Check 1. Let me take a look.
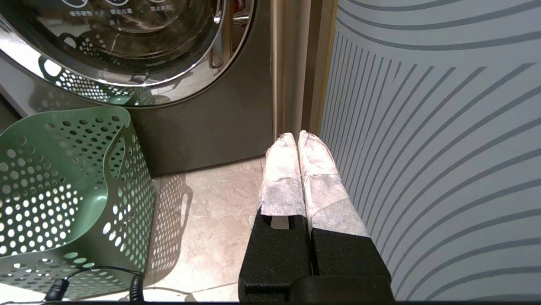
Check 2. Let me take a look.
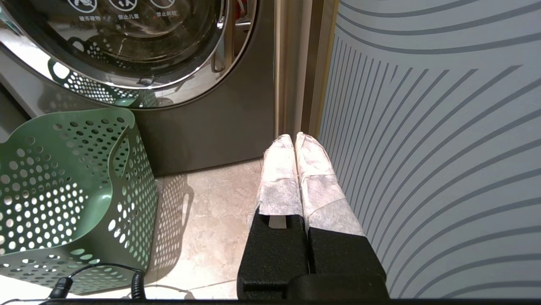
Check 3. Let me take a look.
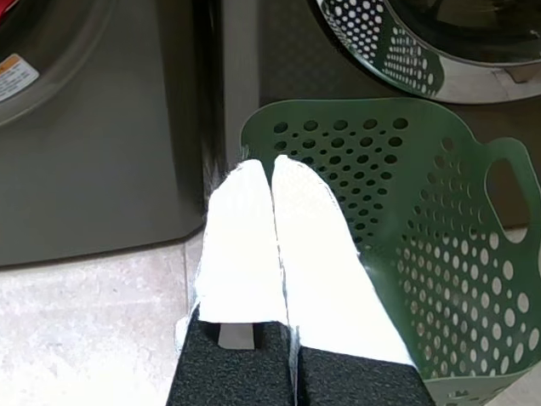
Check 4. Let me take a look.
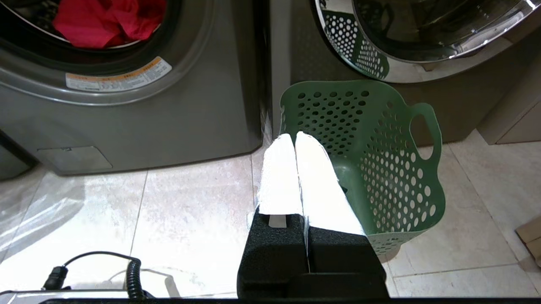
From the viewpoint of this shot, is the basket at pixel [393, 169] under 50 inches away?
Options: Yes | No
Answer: Yes
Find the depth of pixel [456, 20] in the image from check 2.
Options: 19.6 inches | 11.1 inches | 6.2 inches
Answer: 6.2 inches
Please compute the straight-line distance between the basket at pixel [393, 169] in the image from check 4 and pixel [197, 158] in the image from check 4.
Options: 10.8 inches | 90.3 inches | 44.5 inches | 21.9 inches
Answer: 21.9 inches
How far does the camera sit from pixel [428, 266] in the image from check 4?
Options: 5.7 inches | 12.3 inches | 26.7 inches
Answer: 26.7 inches
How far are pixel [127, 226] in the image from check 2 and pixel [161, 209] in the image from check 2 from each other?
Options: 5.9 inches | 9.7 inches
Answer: 9.7 inches
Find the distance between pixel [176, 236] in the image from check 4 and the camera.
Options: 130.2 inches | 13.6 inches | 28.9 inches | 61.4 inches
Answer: 28.9 inches
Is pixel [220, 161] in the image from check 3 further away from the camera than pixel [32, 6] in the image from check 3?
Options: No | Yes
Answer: Yes
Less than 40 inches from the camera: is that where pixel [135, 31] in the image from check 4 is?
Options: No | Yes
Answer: Yes
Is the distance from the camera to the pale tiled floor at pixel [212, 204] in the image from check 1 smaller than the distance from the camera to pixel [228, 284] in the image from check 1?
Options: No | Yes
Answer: No
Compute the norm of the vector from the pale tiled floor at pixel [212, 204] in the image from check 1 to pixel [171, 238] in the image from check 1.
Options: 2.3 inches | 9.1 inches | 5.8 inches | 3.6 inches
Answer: 5.8 inches
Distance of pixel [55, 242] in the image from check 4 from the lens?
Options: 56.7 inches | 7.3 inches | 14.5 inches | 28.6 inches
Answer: 28.6 inches
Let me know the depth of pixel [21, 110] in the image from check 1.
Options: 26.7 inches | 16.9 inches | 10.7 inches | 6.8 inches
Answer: 26.7 inches
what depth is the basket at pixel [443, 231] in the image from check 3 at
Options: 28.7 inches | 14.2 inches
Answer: 28.7 inches
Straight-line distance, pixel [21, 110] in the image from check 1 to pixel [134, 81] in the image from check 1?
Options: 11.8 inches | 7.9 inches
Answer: 11.8 inches
